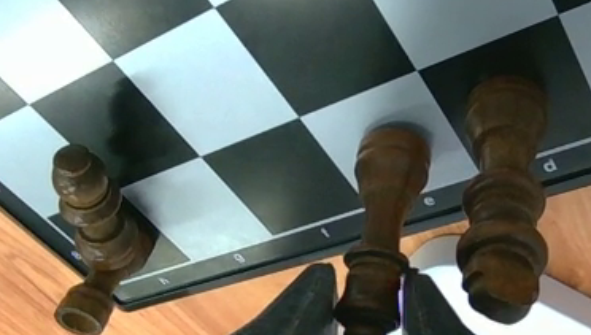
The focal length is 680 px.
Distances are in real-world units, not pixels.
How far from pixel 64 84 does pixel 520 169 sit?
0.111 metres

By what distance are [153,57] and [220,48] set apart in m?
0.017

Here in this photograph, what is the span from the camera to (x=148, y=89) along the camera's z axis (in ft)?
0.554

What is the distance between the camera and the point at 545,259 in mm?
114

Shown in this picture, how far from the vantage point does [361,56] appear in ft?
0.482

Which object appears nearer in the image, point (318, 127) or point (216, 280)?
point (318, 127)

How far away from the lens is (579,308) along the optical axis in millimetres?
199

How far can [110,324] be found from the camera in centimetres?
28.1

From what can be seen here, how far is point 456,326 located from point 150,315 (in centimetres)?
19.0

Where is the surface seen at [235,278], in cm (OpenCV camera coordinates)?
(-1.7, 3.4, 21.2)

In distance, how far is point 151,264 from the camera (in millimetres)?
218

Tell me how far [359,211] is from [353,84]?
0.132 feet

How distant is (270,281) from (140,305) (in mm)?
44

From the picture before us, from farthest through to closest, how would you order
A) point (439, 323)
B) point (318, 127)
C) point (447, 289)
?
1. point (447, 289)
2. point (318, 127)
3. point (439, 323)

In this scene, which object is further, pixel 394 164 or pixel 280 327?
pixel 394 164

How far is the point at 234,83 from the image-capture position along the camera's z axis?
0.161 m

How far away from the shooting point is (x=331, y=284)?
0.452 feet

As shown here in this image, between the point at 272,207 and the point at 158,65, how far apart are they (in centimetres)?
4.8

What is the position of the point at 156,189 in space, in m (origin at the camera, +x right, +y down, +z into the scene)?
(-0.037, 0.006, 0.193)

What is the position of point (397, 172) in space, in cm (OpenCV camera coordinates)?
(2.4, 0.1, 15.3)

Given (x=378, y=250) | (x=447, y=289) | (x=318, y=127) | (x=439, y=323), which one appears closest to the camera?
(x=439, y=323)

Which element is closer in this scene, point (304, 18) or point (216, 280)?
point (304, 18)

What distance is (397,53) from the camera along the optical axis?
144 millimetres
